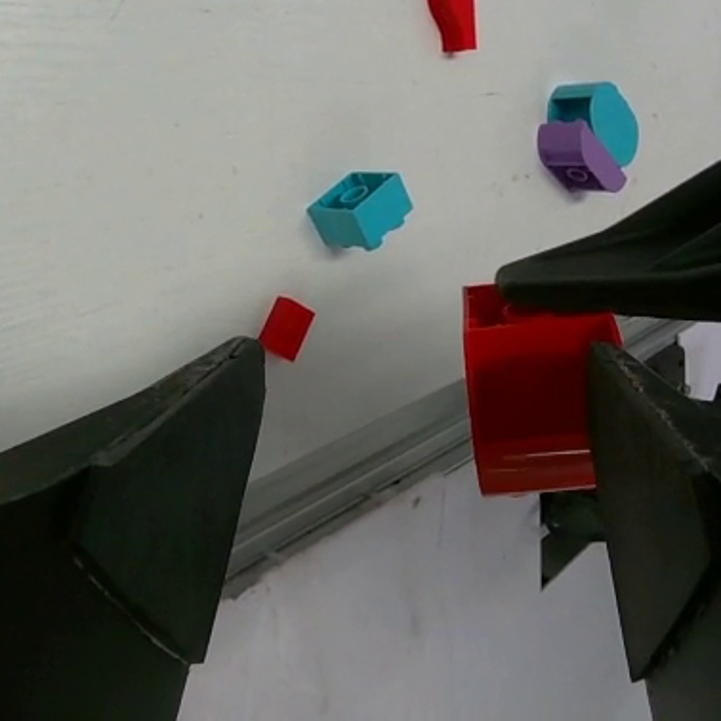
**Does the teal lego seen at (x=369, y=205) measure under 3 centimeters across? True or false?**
false

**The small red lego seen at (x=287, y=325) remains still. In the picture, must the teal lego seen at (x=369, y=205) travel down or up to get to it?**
down

